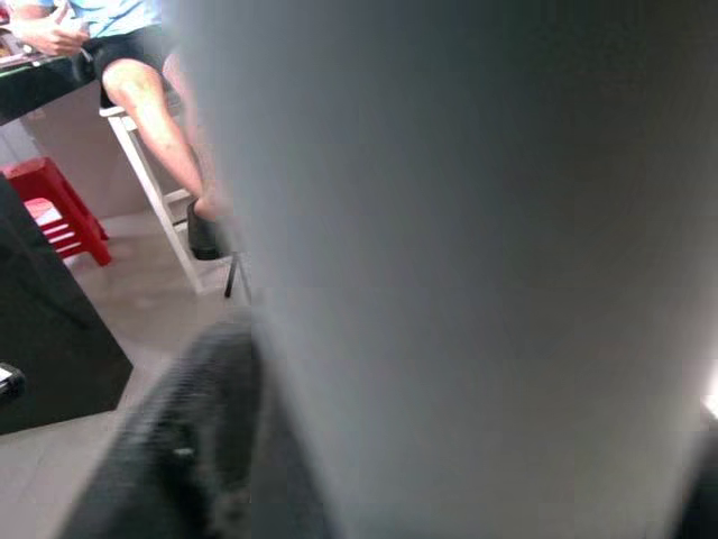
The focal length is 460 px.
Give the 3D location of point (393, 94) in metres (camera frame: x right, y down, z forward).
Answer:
(0.005, -0.023, 0.061)

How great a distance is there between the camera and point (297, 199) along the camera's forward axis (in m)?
0.067

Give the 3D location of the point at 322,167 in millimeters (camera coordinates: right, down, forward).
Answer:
(-5, -14, 66)

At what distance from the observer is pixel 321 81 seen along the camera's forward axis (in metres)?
0.062

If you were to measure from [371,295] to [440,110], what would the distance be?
0.092ft

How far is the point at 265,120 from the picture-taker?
0.214 ft

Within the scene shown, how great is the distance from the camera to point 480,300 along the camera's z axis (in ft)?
0.222

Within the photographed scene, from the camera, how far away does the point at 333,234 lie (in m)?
0.068

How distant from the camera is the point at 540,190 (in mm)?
62

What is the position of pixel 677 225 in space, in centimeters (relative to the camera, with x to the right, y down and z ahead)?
(4.4, -0.5, 6.3)

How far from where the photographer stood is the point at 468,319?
0.226 ft

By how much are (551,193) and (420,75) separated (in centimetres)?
2.4

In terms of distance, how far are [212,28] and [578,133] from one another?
0.052 m

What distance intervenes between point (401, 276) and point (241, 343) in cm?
2.6

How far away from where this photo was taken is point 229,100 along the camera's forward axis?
67mm

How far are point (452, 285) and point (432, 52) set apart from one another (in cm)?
3.2

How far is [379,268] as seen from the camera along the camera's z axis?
68 mm
